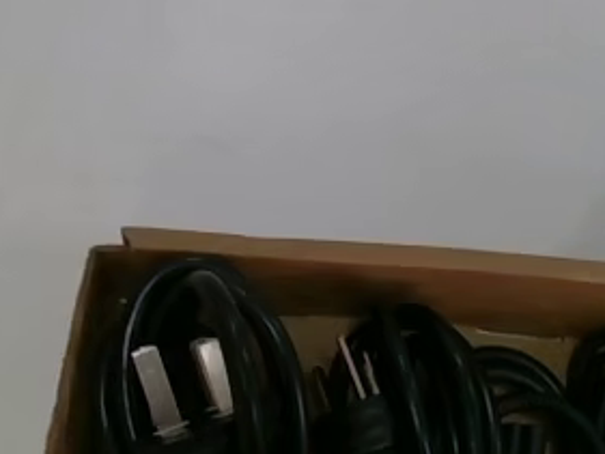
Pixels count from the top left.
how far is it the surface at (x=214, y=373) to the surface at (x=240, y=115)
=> Best guess: 11.7 cm.
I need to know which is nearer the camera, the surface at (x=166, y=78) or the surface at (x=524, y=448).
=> The surface at (x=524, y=448), it seems.
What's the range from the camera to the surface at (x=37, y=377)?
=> Close to 25.3 cm.
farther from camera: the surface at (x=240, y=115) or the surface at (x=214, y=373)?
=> The surface at (x=240, y=115) is deeper.
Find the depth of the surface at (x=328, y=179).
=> Close to 29.4 cm.
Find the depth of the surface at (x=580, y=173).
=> Roughly 31.5 cm.
